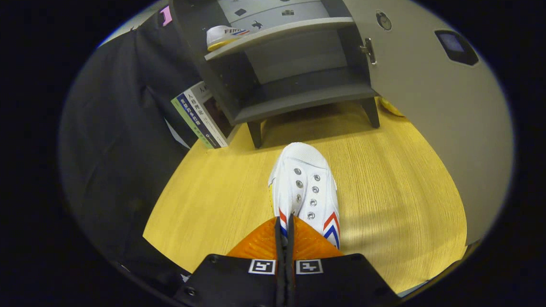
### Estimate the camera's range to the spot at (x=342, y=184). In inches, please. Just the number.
10.4

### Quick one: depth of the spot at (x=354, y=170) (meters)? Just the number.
0.273

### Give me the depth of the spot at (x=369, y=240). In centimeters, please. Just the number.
17.0

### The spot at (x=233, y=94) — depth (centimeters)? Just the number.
36.9

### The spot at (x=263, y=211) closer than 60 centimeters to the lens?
Yes.

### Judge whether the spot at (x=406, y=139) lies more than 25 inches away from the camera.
No.

